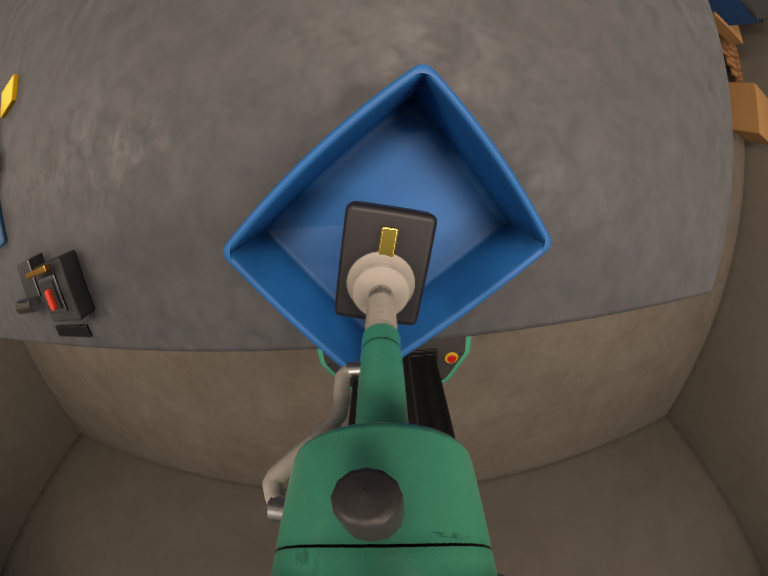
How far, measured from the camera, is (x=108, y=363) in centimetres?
137.0

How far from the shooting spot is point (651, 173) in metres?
0.261

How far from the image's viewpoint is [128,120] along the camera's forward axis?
22.6 centimetres

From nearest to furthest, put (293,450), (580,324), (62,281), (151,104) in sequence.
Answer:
1. (293,450)
2. (151,104)
3. (62,281)
4. (580,324)

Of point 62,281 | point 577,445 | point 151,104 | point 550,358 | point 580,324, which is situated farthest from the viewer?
point 577,445

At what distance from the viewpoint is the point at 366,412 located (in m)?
0.087

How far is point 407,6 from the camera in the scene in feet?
0.649

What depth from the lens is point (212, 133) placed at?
0.249 metres

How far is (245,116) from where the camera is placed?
245mm

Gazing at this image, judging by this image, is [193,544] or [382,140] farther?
[193,544]

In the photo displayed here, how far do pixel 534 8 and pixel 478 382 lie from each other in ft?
4.807

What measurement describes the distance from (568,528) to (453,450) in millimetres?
2436

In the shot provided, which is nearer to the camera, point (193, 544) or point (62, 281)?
point (62, 281)

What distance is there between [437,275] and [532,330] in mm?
1161

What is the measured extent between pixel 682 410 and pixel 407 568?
11.445ft

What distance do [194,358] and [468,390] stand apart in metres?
1.470

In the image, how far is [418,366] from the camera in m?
0.914

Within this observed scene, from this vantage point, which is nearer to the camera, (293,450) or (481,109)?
(293,450)

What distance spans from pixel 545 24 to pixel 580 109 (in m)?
0.111

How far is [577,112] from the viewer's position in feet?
0.786

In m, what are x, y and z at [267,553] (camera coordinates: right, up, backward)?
(-0.829, -1.890, -1.335)

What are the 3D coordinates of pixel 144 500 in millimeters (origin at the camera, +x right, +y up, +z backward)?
(-2199, -1951, -1494)

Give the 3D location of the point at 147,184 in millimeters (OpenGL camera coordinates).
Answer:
(-298, 130, -265)
